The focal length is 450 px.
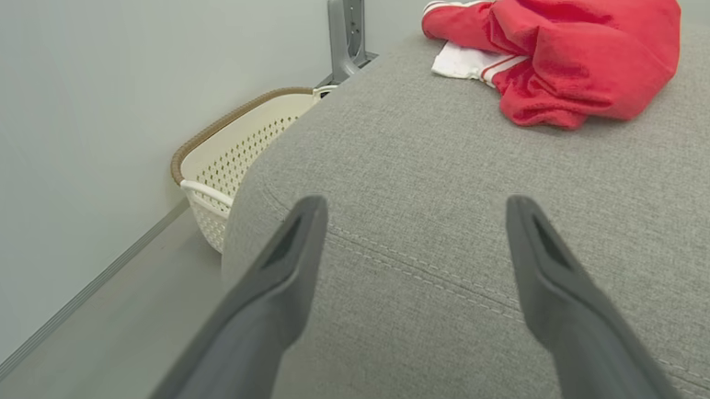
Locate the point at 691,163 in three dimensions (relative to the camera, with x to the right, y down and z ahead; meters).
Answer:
(0.212, -0.023, 0.260)

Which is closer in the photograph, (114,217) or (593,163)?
(593,163)

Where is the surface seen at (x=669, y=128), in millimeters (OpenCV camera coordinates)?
(216, -49, 284)

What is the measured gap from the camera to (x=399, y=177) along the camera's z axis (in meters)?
0.28

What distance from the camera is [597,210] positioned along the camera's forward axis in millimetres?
244

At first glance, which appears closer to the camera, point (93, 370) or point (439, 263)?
point (439, 263)

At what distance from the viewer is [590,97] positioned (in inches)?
10.51

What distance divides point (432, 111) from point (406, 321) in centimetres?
15.2

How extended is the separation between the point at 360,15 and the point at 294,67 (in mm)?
279

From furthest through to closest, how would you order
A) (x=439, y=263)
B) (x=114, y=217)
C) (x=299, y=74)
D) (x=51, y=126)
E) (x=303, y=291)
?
(x=299, y=74) > (x=114, y=217) > (x=51, y=126) > (x=439, y=263) > (x=303, y=291)

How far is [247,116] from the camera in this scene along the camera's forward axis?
28.53 inches

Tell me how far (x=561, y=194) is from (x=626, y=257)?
50 mm

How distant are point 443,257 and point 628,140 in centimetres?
15.4

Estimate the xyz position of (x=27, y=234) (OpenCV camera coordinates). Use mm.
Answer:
(-331, 36, 480)

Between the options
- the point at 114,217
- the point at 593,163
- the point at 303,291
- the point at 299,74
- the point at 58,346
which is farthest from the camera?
the point at 299,74

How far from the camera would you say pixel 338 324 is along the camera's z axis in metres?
0.28

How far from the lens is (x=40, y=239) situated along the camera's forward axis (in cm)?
49.6

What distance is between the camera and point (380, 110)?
332 millimetres

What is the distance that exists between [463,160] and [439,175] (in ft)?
0.07

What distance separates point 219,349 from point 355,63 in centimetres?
107.1

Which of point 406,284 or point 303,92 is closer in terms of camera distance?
point 406,284

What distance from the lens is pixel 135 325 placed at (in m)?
0.55

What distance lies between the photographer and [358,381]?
0.935ft
